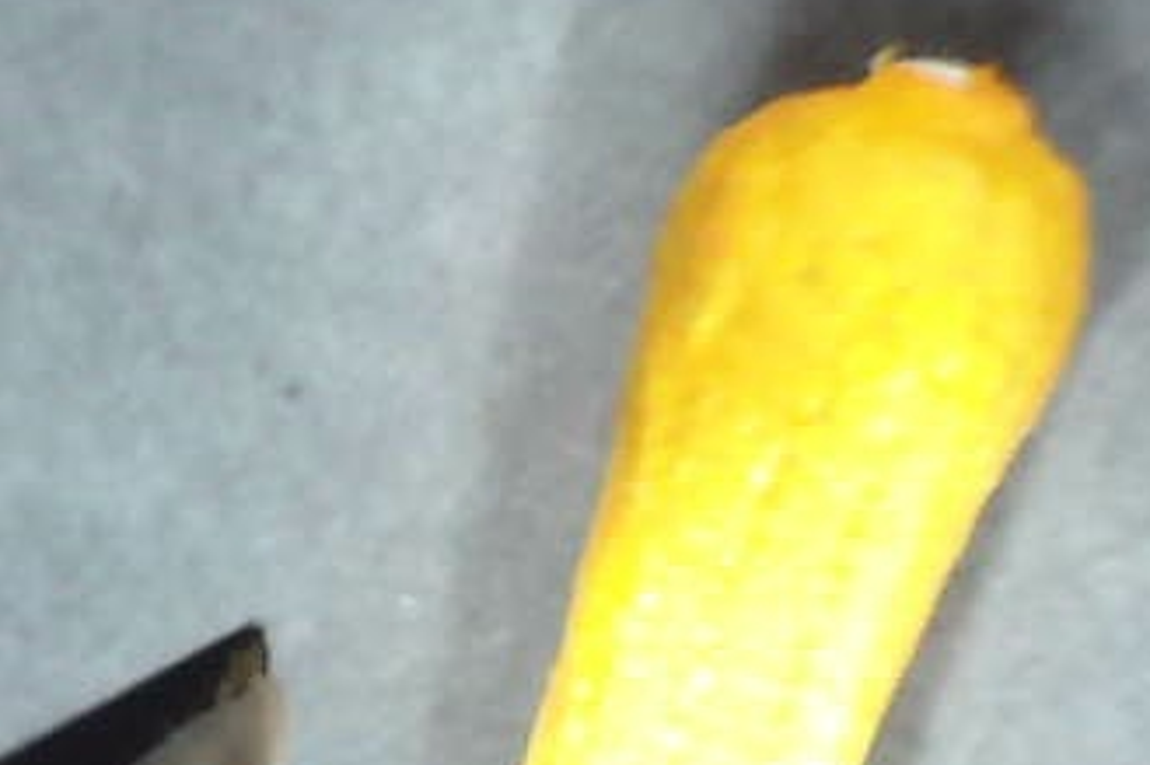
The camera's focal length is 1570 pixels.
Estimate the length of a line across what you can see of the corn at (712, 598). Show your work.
Actual size ≈ 3.4 cm
Edges: (589, 544), (896, 679)
Size in the image = √((896 - 589)² + (679 - 544)²) = 335 px
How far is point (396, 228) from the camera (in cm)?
18.8
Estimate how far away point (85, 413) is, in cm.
19.9
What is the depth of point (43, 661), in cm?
20.8
